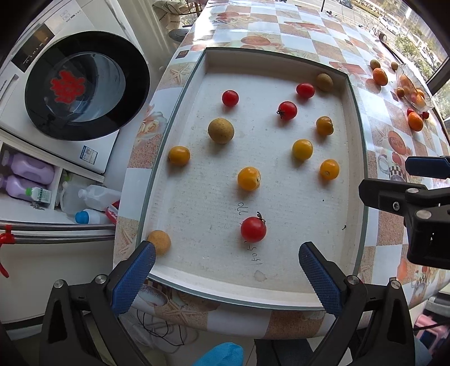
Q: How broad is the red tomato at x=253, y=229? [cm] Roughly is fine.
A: Somewhere near 2 centimetres.
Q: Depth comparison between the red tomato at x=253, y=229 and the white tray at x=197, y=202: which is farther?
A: The white tray, by depth.
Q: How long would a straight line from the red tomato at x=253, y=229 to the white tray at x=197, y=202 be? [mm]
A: About 63 millimetres, straight-line.
